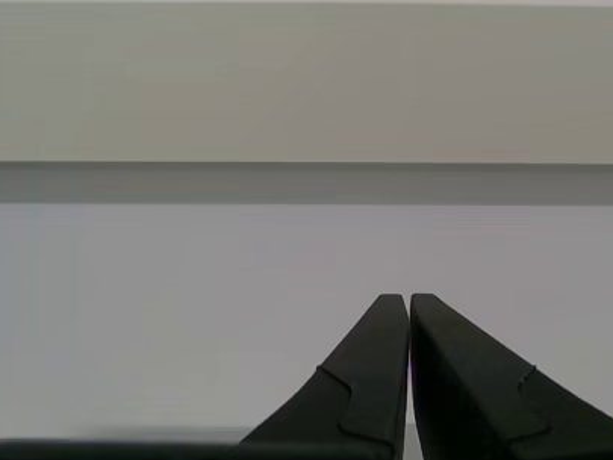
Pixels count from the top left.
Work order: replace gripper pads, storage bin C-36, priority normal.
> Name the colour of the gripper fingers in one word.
Black
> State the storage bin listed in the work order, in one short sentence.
The storage bin listed is C-36.
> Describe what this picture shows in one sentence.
Two dark gripper fingers reach in from the bottom right in front of plain, pale surfaces divided into horizontal bands.
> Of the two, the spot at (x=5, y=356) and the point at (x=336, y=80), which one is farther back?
spot at (x=5, y=356)
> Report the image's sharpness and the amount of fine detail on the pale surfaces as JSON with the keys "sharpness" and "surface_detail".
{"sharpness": "somewhat soft", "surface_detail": "very little"}
